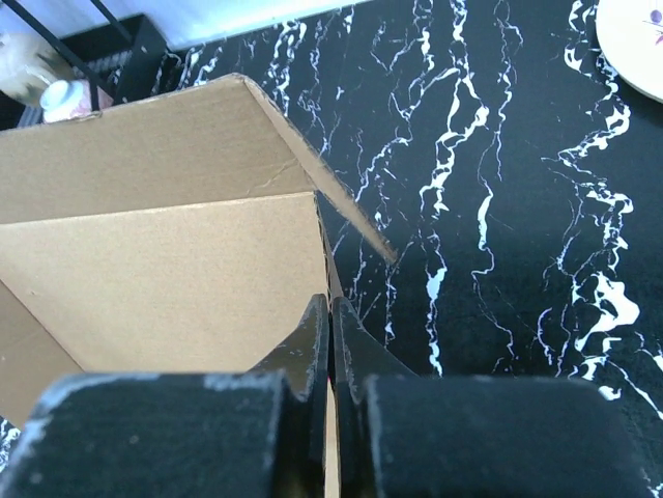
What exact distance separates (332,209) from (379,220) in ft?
0.172

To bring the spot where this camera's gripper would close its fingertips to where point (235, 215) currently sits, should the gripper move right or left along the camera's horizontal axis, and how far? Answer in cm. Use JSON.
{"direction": "left", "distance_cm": 4.2}

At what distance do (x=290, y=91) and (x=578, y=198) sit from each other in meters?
0.329

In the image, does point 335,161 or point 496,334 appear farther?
point 335,161

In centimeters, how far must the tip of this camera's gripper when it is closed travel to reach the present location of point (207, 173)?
7.0

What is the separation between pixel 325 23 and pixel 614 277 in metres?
0.422

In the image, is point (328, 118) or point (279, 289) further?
point (328, 118)

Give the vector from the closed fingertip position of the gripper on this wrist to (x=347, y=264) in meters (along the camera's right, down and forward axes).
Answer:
(0.013, -0.010, 0.224)

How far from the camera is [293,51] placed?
50.0 centimetres

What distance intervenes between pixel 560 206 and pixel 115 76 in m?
0.660

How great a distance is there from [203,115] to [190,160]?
27 millimetres

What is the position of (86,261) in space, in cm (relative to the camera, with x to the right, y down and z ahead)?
(-14.0, 0.5, 22.6)

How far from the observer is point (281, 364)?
0.086 meters

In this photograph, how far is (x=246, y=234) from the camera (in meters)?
0.183

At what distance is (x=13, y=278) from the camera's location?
0.847 feet

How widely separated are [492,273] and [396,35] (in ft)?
0.945

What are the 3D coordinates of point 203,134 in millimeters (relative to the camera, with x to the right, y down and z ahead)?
(-45, -40, 136)

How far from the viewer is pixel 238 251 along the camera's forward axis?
0.190 meters

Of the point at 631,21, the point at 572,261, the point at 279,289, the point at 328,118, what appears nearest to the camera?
the point at 279,289

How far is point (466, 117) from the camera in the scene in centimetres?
37.4

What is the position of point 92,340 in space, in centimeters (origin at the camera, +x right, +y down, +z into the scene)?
(-16.4, 5.9, 27.1)

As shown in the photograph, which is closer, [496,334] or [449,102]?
[496,334]

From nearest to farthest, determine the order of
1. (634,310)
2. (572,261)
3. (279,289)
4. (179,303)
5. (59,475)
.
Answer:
1. (59,475)
2. (279,289)
3. (179,303)
4. (634,310)
5. (572,261)

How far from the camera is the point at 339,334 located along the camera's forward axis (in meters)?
0.106

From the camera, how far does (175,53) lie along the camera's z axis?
0.605 metres

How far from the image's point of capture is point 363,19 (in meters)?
0.471

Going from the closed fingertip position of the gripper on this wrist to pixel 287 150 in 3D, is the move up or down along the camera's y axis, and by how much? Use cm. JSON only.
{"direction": "up", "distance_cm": 5.5}
